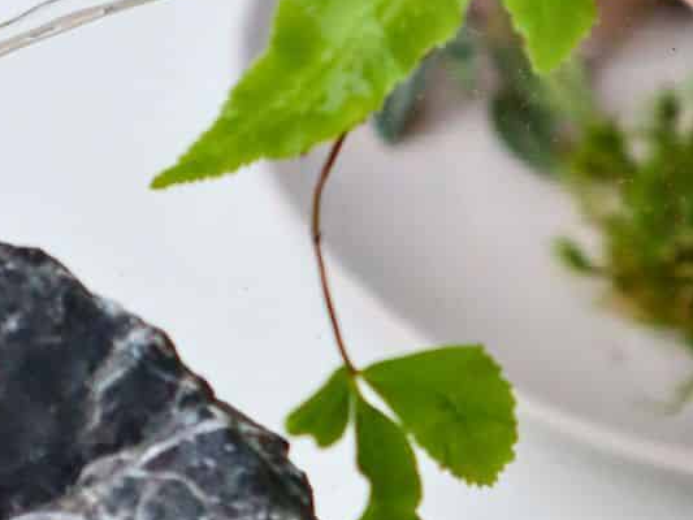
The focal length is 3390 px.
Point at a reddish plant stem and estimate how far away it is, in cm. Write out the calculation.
Location: (321, 247)
Opposite edges: (336, 139), (354, 378)
Apparent size = √((354 − 336)² + (378 − 139)²) = 240 px
True size ≈ 2.9 cm
Depth = focal length × true size / apparent size = 3390 × 2.9 / 240 = 41.0 cm
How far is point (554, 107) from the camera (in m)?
0.412
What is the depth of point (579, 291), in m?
0.415
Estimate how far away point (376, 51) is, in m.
0.343
